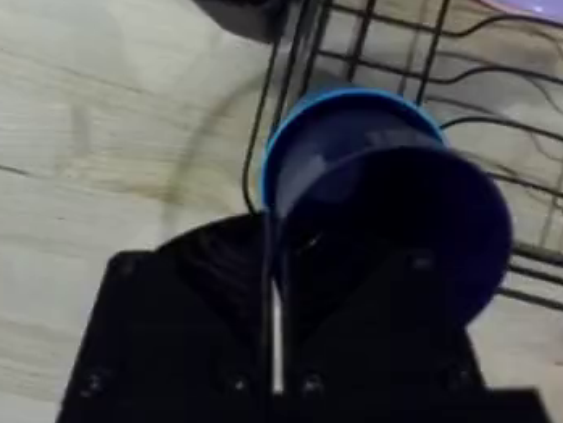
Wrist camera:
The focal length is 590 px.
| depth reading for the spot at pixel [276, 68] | 34.8 cm |
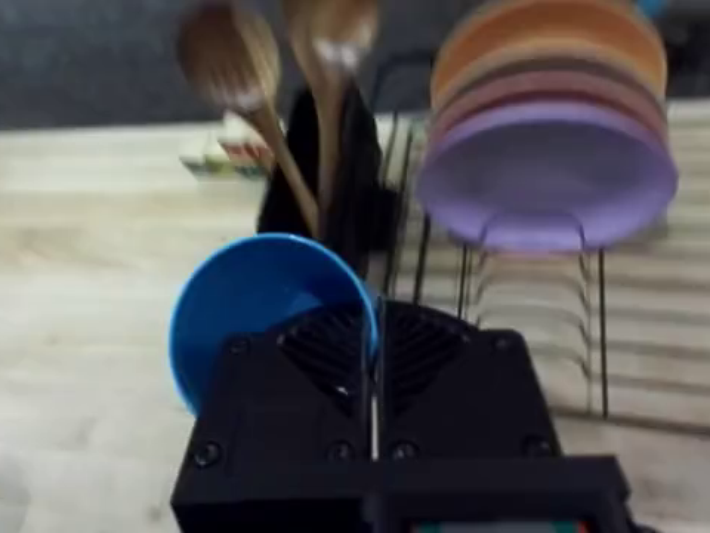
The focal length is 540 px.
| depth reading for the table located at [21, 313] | 56.5 cm |
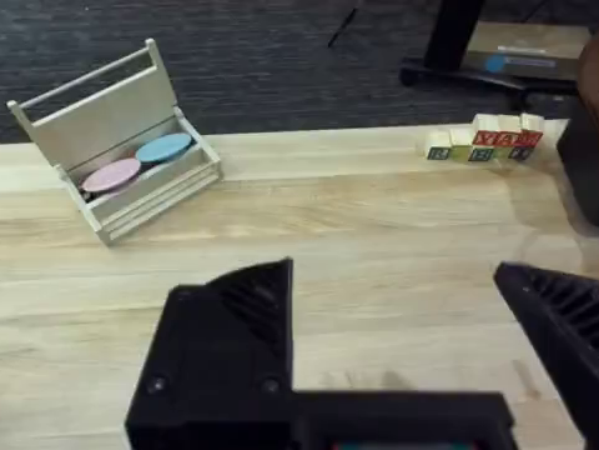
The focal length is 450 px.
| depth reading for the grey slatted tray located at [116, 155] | 63.9 cm |
